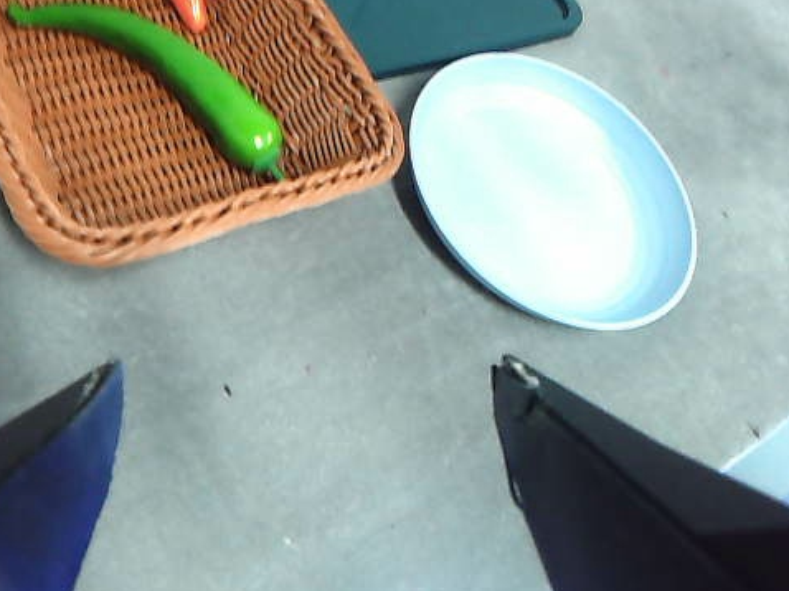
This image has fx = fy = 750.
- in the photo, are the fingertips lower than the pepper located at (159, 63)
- yes
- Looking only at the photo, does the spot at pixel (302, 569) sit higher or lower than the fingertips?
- lower
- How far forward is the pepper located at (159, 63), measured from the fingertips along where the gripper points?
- 29.4 cm
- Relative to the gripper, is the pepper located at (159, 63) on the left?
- yes
